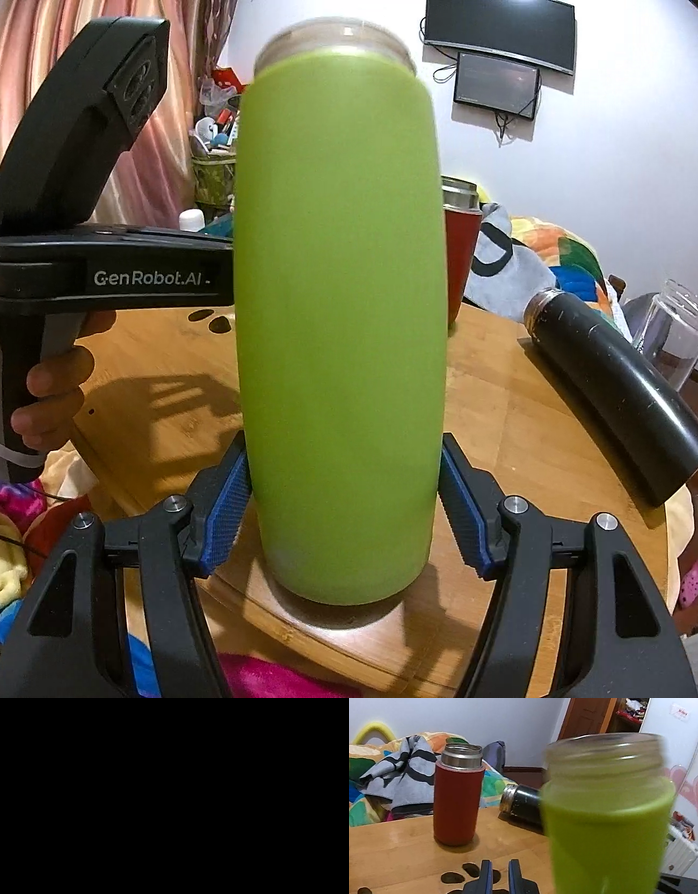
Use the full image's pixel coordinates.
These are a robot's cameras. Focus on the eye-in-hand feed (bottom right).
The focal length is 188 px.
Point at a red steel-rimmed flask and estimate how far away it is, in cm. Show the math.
Location: (458, 795)
Opposite edges: (434, 790), (481, 798)
Size in the image = √((481 - 434)² + (798 - 790)²) = 48 px
Real size ≈ 5.8 cm
Depth = focal length × real size / size in the image = 188 × 5.8 / 48 = 22.7 cm
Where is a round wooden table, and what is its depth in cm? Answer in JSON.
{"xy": [404, 862], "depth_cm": 20.2}
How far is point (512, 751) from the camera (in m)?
2.16
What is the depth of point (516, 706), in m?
1.80
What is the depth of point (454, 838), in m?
0.24
